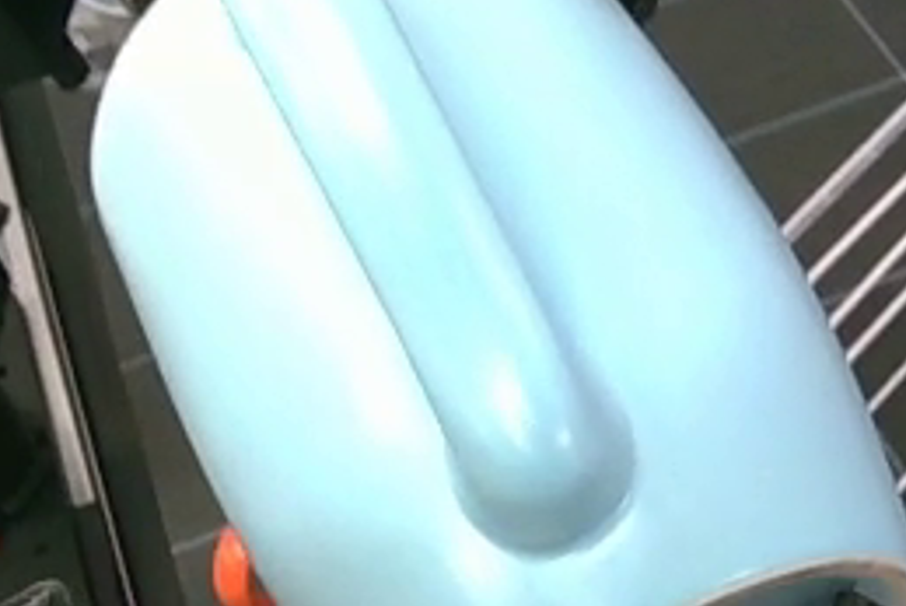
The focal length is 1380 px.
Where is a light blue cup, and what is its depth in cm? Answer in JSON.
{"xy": [515, 394], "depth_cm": 12.2}
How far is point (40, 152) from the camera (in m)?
0.72
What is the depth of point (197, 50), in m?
0.16
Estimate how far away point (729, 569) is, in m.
0.13
